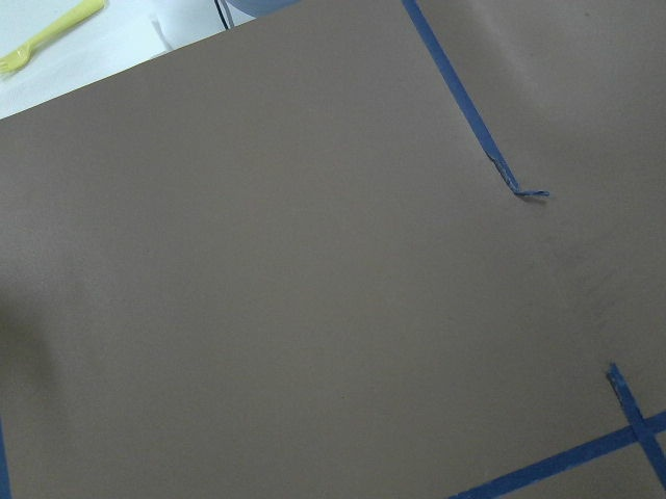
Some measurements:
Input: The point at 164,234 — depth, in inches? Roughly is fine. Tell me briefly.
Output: The estimated depth of the point at 164,234 from the camera is 15in.
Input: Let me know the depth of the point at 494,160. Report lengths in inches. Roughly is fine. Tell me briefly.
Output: The depth of the point at 494,160 is 14in.
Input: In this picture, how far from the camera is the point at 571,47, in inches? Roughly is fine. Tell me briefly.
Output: Relative to the camera, the point at 571,47 sits at a depth of 15in.
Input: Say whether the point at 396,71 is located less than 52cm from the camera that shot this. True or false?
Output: true
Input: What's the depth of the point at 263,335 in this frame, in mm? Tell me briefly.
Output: In this image, the depth of the point at 263,335 is roughly 340mm.
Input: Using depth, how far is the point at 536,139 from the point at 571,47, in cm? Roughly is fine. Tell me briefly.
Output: The actual distance between the point at 536,139 and the point at 571,47 is close to 9cm.
